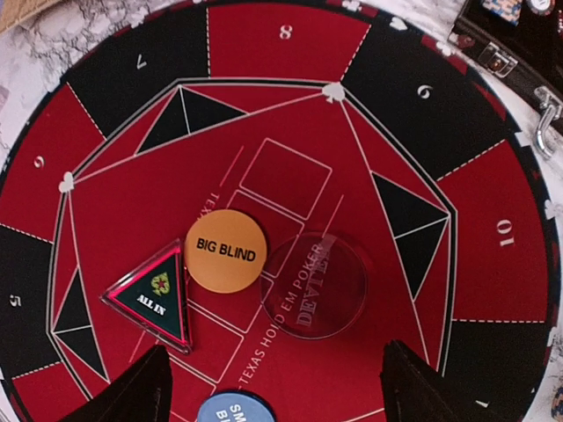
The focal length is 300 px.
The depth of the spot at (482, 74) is 19.1 cm.
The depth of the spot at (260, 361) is 16.1 cm.
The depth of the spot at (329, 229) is 17.3 cm.
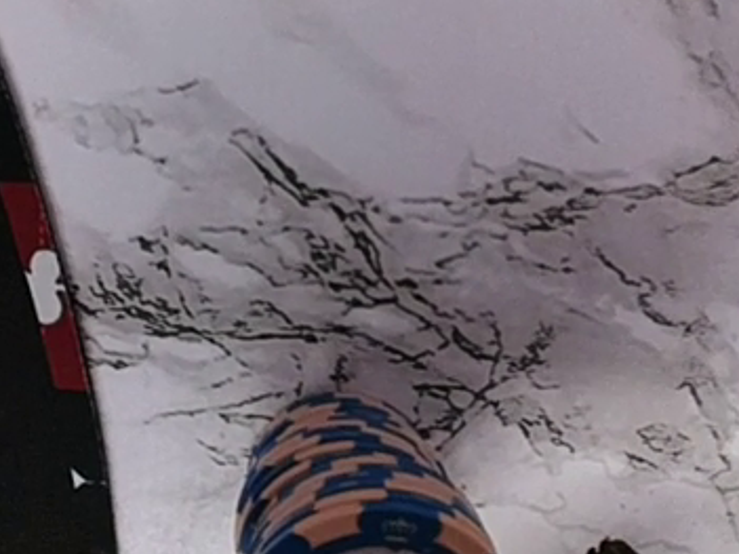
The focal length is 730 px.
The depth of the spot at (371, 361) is 15.1 cm.
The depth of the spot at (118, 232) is 14.6 cm.
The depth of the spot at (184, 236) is 14.6 cm.
